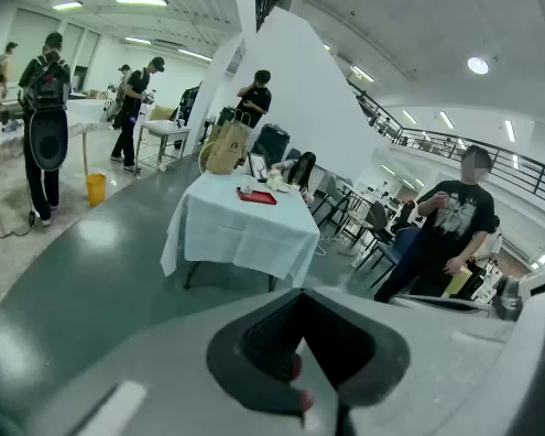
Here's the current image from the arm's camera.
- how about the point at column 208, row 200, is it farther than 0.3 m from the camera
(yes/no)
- Yes.
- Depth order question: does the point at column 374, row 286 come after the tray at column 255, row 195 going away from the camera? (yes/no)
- Yes.
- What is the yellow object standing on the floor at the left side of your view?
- It looks like a yellow bin or bucket.
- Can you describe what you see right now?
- I see a large white-walled indoor space with several people standing or sitting around tables and chairs, and a dark gripper in the foreground.
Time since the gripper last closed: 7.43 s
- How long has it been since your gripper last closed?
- 7.43 seconds.
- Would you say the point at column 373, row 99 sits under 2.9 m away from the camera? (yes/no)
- No.
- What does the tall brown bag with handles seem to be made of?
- It seems to be made of paper.
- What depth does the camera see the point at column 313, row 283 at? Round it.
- ~1.4 m.
